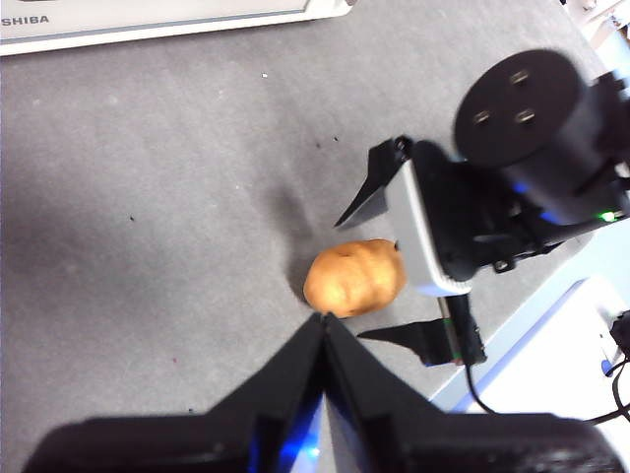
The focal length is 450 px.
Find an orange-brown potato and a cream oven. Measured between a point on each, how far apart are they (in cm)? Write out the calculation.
Orange-brown potato: pixel (354, 277), depth ≈ 34.4 cm
Cream oven: pixel (149, 21), depth ≈ 36.1 cm
Offset in the image plane ≈ 26.2 cm
Depth offset = 36.1 - 34.4 = 1.7 cm
Straight-line distance = √(offset in the image plane² + depth offset²) = √(26.2² + 1.7²) = 26.3 cm
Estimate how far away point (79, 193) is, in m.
0.331
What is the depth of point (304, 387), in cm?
9.0
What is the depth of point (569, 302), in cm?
52.4
